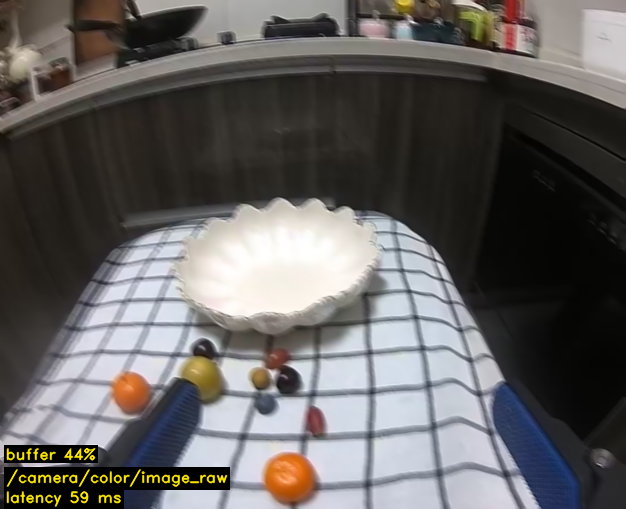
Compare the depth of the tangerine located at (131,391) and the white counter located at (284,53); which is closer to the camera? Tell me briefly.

The tangerine, I think.

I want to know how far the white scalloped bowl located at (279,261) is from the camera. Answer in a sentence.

It's roughly 56.6 cm from the lens.

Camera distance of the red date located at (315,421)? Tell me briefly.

Somewhere near 31.3 cm.

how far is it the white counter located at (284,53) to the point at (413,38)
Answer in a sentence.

The distance is about 37.5 cm.

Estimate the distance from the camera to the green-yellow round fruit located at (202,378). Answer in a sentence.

The green-yellow round fruit located at (202,378) sits about 34.0 cm away.

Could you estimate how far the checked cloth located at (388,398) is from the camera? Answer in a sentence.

The depth is 34.1 cm.

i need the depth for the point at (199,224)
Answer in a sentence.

The depth is 69.9 cm.

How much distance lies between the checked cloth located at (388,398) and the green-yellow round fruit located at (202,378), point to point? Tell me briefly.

Roughly 19.6 cm.

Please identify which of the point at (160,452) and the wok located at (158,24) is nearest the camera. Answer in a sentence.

The point at (160,452) is nearer the lens.

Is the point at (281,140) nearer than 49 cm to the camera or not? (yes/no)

no

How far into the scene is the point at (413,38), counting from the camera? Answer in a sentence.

It's 78.6 cm away.

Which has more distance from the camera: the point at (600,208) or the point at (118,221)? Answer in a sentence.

It's the point at (118,221).

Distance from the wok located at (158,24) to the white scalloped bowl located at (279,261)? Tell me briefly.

~78.9 cm

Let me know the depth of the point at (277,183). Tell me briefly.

85.1 cm from the camera.

